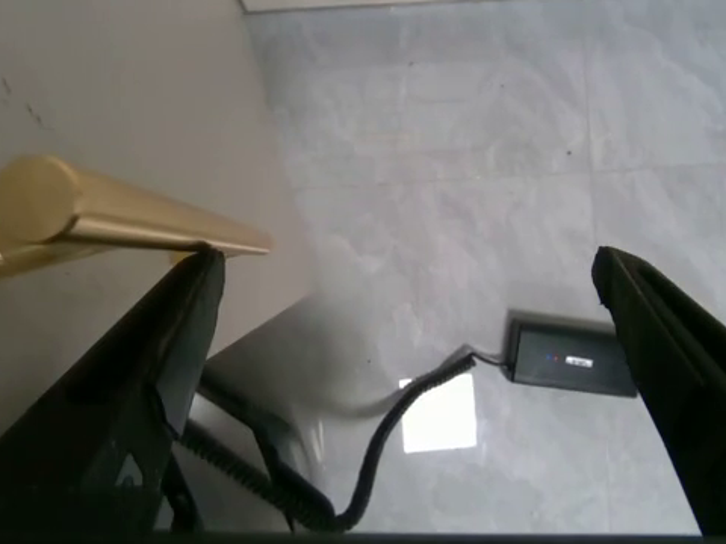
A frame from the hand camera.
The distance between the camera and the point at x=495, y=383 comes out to 0.776 meters.
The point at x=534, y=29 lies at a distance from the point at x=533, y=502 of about 0.757 meters.
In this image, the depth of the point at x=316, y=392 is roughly 0.772 meters.
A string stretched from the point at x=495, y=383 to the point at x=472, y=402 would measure 0.047 meters.
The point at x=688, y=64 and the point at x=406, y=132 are 0.474 meters apart.
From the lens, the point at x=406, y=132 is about 0.766 meters away.
